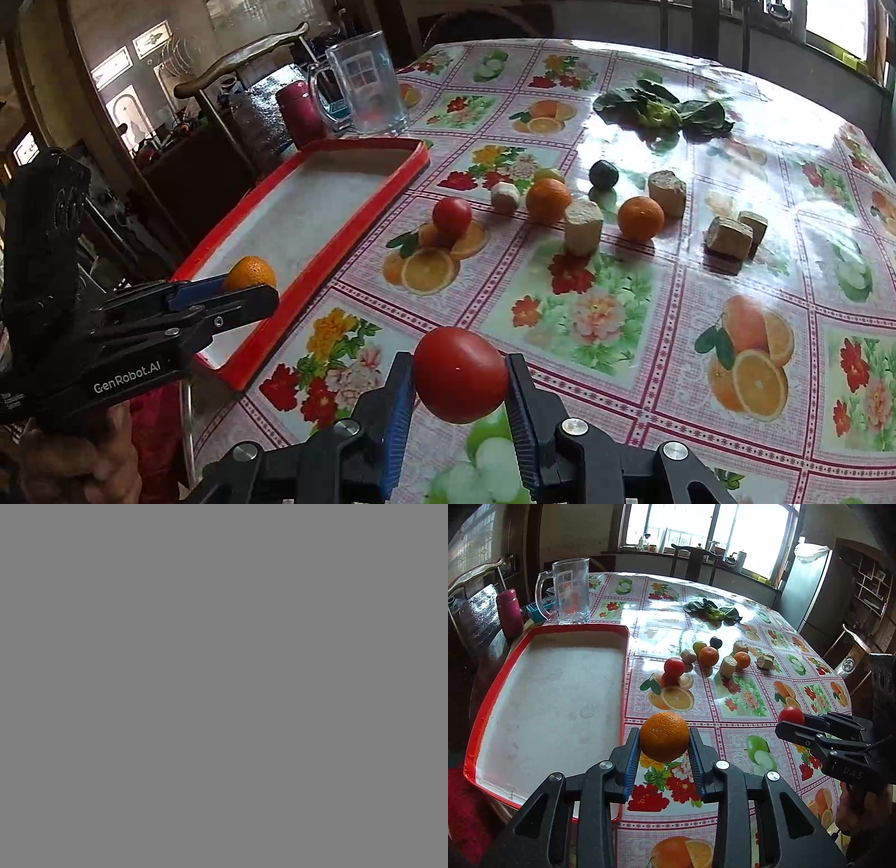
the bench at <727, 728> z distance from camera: 0.219 m.
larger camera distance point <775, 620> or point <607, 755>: Point <775, 620>.
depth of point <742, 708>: 0.248 m.
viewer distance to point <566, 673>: 0.235 m.
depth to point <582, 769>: 0.152 m.
